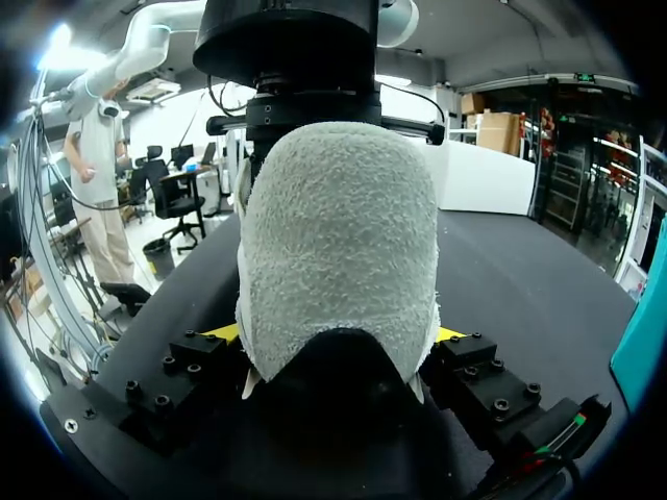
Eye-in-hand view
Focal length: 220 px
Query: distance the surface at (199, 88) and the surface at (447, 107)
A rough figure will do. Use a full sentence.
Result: The estimated distance from the surface at (447, 107) to the surface at (199, 88) is 19 feet.
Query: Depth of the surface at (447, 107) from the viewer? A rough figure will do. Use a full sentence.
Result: Measured from the camera, the surface at (447, 107) is 13 feet away.
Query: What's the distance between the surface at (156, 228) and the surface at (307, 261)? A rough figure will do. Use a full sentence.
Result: The segment joining the surface at (156, 228) and the surface at (307, 261) has a length of 11 feet.
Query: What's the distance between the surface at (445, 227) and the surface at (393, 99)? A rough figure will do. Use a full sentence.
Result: The surface at (445, 227) and the surface at (393, 99) are 17 feet apart.
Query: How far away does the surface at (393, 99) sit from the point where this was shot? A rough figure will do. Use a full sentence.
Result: The picture puts the surface at (393, 99) at a depth of 13 feet.
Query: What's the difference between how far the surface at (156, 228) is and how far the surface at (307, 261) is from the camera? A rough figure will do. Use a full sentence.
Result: Relative to the camera, the surface at (156, 228) is deeper than the surface at (307, 261) by 8 feet.
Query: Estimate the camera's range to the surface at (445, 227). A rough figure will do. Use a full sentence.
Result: The range from the camera to the surface at (445, 227) is 1 foot.
